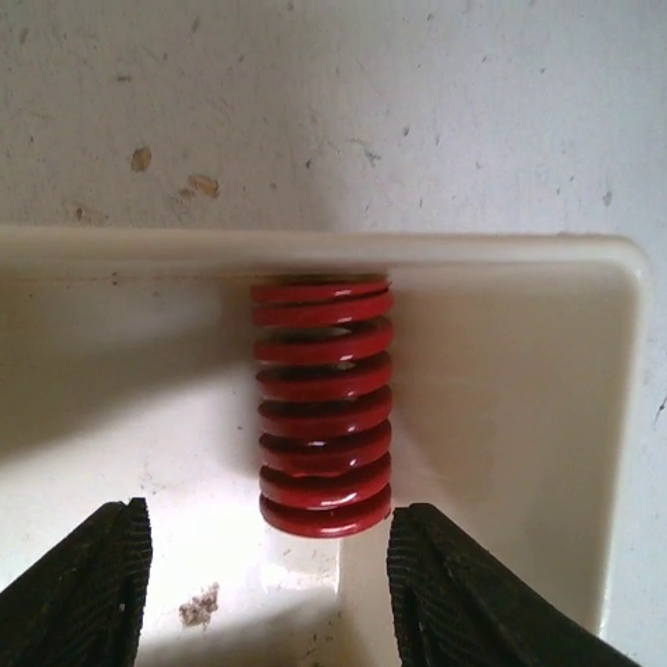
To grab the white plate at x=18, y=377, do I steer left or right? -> Left.
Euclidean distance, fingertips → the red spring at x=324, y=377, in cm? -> 2.9 cm.
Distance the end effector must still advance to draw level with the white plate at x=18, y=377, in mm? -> 28 mm.
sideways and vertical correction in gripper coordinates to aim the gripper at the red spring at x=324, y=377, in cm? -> Right by 0.9 cm and up by 2.2 cm.
